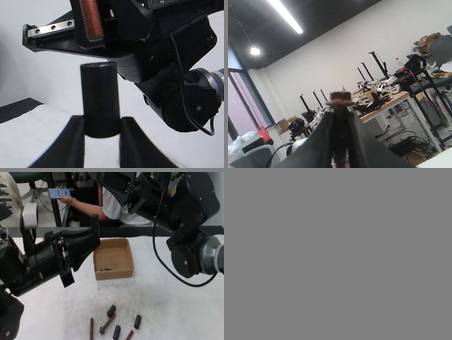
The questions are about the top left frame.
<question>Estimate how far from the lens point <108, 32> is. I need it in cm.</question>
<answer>18.9 centimetres</answer>
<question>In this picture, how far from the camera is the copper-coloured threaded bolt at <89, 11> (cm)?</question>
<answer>13.6 centimetres</answer>
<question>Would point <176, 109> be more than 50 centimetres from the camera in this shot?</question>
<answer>No</answer>
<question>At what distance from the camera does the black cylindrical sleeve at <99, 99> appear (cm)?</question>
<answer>11.1 centimetres</answer>
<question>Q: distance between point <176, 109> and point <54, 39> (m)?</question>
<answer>0.150 metres</answer>
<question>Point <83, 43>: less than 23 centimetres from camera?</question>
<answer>Yes</answer>
